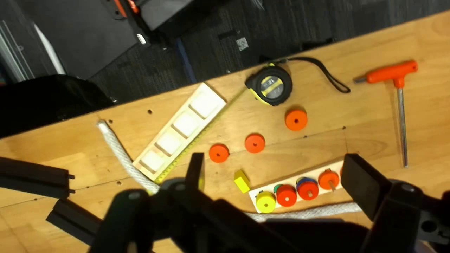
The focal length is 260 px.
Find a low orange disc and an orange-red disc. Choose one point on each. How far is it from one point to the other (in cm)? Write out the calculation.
Low orange disc: pixel (255, 142), depth ≈ 47.0 cm
Orange-red disc: pixel (219, 153), depth ≈ 48.5 cm
Difference across the image ≈ 6.9 cm
Depth difference = 48.5 - 47.0 = 1.5 cm
Straight-line distance = √(difference across the image² + depth difference²) = √(6.9² + 1.5²) = 7.1 cm
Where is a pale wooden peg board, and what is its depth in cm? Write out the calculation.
Position in the image: (204, 104)
Edge pixels: (167, 122), (190, 142)
Size in pixels = √((190 - 167)² + (142 - 122)²) = 30 px
Actual size ≈ 5.6 cm
Distance from the camera = focal length × actual size / size in pixels = 260 × 5.6 / 30 = 48.5 cm
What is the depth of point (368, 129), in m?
0.455
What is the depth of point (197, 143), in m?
0.491
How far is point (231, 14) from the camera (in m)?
1.244
